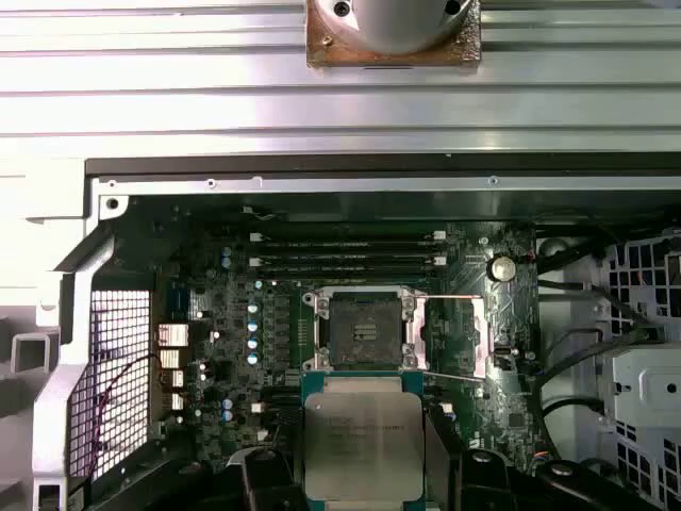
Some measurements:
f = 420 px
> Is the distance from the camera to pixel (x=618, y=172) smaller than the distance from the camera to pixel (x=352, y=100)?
yes
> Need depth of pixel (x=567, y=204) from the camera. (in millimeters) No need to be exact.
285 millimeters
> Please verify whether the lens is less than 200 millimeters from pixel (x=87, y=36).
no
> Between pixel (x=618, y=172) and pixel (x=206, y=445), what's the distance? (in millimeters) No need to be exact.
342 millimeters
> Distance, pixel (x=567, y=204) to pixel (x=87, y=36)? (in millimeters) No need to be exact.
437 millimeters
